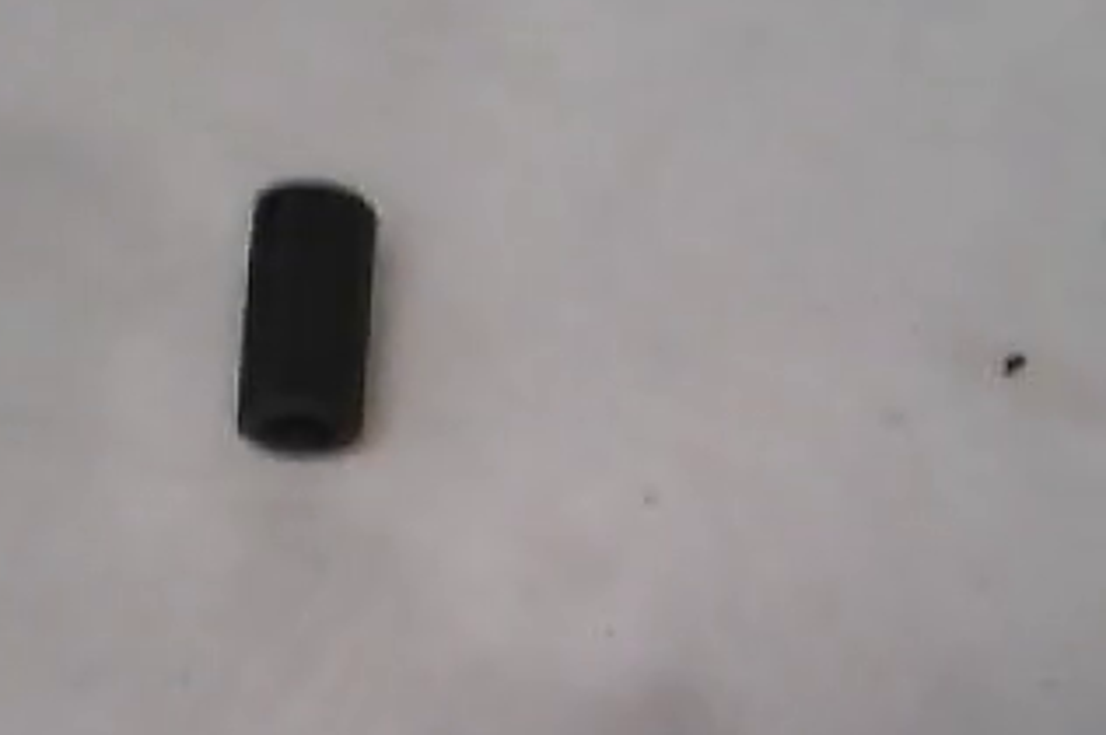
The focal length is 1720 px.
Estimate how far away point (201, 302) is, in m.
0.252
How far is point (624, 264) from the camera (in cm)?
25.6
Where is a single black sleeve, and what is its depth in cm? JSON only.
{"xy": [309, 320], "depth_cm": 23.6}
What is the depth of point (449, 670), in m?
0.236
